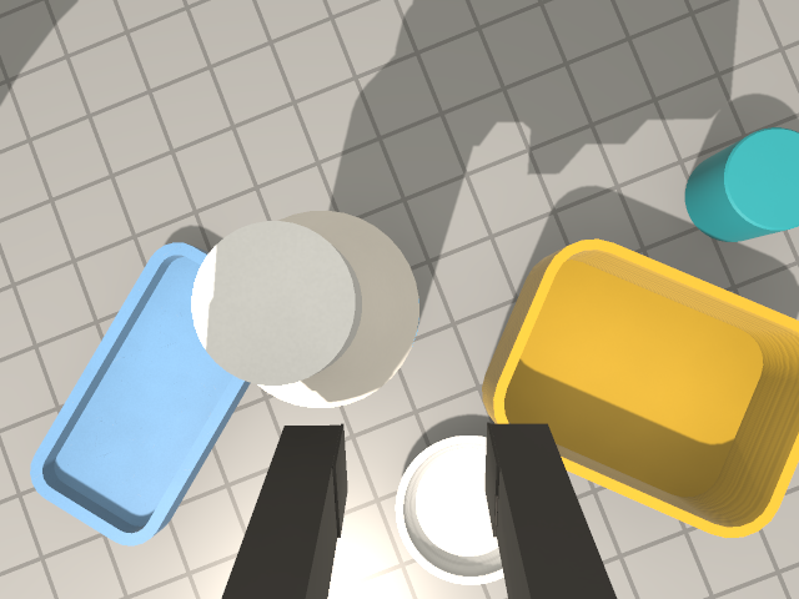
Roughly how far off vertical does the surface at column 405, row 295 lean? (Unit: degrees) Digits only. 22
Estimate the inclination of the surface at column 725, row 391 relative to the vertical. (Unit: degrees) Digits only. 90
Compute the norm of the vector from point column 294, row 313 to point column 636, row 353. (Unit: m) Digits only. 0.20
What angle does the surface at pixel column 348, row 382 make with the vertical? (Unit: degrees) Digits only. 22
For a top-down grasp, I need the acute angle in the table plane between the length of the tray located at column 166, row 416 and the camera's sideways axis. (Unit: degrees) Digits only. 60
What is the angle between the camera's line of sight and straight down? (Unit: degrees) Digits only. 3
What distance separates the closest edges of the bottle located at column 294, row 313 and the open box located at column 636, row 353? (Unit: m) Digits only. 0.04
